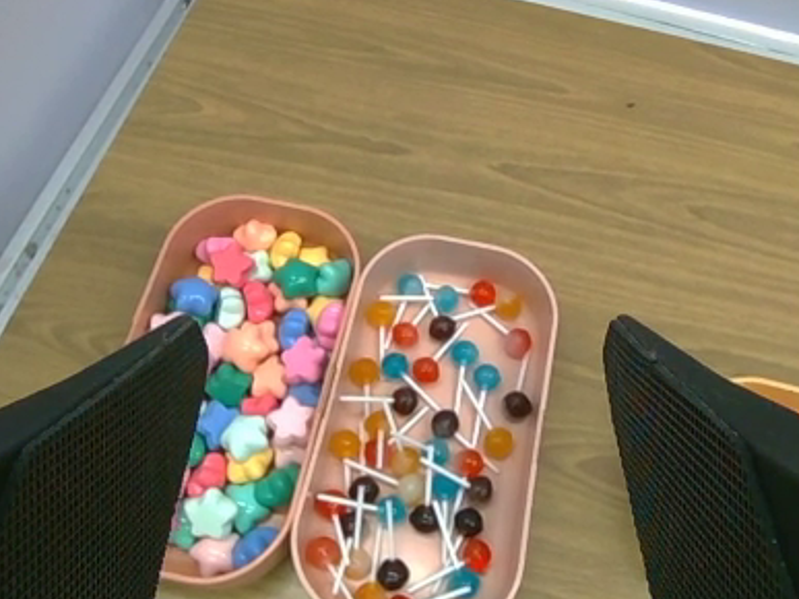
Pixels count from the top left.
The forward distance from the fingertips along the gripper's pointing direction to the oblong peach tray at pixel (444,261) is 189 millimetres.
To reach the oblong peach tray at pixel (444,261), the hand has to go right.
